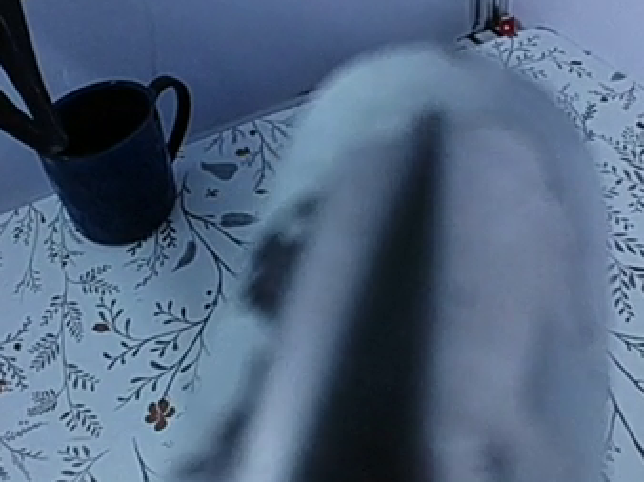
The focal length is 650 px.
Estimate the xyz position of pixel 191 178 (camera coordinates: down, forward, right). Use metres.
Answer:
(-0.047, 0.492, -0.101)

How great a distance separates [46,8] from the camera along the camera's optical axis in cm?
45.9

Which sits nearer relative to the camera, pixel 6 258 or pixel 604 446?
pixel 604 446

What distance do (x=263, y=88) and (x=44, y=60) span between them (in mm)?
210

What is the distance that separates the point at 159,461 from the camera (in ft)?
1.089

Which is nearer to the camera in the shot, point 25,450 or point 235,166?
point 25,450

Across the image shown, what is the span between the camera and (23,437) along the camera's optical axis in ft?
1.142

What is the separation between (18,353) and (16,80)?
194 millimetres

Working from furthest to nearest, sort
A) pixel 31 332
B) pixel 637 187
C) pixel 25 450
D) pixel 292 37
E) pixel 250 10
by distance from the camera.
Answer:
pixel 292 37 > pixel 250 10 > pixel 637 187 > pixel 31 332 > pixel 25 450

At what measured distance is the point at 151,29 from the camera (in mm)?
515

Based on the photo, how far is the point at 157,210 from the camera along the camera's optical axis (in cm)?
44.6

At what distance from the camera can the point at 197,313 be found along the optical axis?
40.1cm

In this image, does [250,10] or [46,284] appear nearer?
[46,284]

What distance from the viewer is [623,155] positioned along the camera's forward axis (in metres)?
0.454

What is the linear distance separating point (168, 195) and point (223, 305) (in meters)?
0.101

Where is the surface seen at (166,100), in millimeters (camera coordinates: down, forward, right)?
(-112, 512, -128)

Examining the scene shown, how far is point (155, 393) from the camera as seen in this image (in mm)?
363

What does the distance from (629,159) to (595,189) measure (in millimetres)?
50

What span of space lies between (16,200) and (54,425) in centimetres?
25.4

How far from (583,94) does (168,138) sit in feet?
1.166

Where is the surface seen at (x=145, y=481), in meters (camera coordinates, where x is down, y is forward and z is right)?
(0.129, 0.324, -0.095)

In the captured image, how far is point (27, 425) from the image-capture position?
35.3 centimetres

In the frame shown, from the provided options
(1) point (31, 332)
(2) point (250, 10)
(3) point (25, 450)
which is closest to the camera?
(3) point (25, 450)
